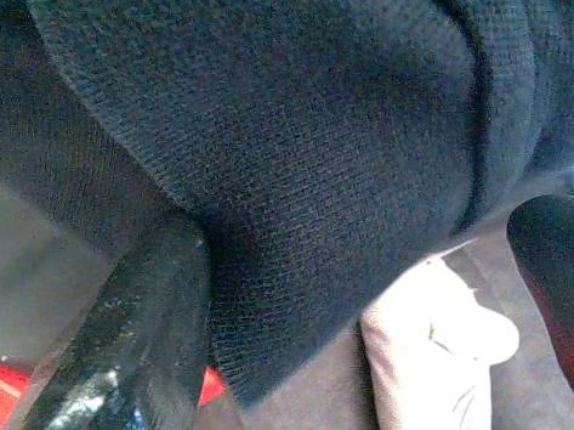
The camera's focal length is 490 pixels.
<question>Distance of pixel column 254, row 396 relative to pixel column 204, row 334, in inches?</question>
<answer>1.1 in</answer>
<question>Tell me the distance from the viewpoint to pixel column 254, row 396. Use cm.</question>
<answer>10.0 cm</answer>
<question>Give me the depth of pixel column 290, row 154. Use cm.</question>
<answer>8.5 cm</answer>
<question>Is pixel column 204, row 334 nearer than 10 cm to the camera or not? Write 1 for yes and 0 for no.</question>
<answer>1</answer>
